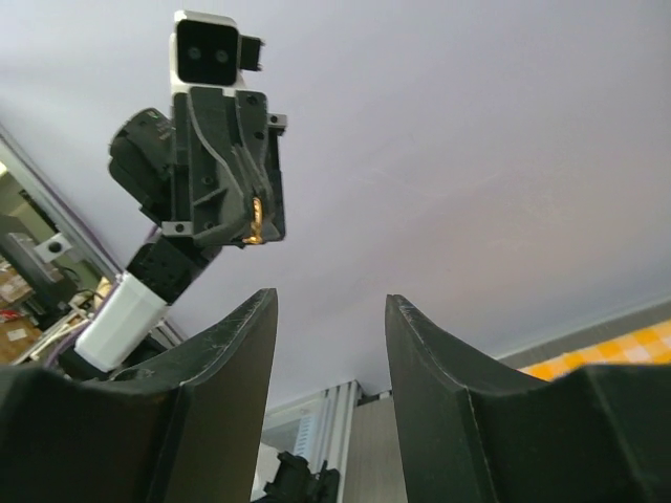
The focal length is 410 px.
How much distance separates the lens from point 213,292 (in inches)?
33.02

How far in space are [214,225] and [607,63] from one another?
23.56 inches

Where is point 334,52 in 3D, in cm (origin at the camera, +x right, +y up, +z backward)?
(-0.3, 29.4, -60.5)

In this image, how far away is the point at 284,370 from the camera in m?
0.914

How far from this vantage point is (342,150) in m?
0.670

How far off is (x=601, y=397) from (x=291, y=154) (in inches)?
26.75

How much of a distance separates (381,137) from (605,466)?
2.136ft

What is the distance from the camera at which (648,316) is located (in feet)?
2.102

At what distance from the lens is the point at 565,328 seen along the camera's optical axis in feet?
2.344

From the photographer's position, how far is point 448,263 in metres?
0.739

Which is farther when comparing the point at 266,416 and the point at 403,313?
the point at 266,416

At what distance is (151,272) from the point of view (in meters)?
0.381

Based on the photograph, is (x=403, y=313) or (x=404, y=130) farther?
(x=404, y=130)

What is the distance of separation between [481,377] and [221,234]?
193 millimetres

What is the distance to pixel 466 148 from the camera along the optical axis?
642 mm

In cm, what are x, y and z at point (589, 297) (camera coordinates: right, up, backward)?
(45.4, -8.3, -73.2)
